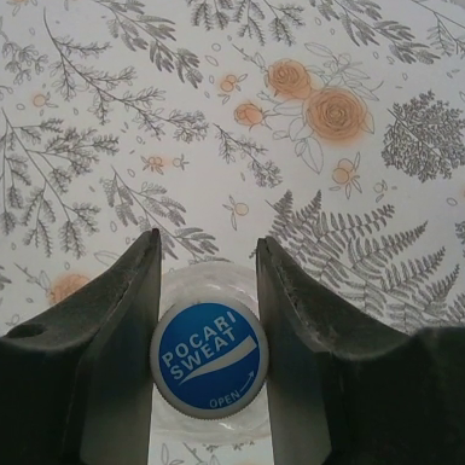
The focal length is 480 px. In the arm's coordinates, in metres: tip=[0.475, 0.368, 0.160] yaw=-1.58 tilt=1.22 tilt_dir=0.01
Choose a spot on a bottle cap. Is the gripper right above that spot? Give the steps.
Bottle cap: pixel (209, 359)
Spot straight below the gripper: (225, 300)
Error right in the image: about 0.002 m
Error up in the image: about -0.033 m
Image right, in the arm's axes = (cos(yaw), sin(yaw)) = (cos(-1.58), sin(-1.58)) = (-0.009, -1.000)
Image up, in the arm's axes = (-sin(yaw), cos(yaw)) = (1.000, -0.009)
Move = error right * image right + error up * image up = 0.002 * (-0.009, -1.000) + (-0.033) * (1.000, -0.009) = (-0.033, -0.002) m
Goal = tip + move = (0.475, 0.368) + (-0.033, -0.002) = (0.442, 0.366) m
Length of the move = sqrt((-0.033)^2 + (-0.002)^2) = 0.033 m
Lined up (within 0.02 m)? 0.033 >= 0.02, so no
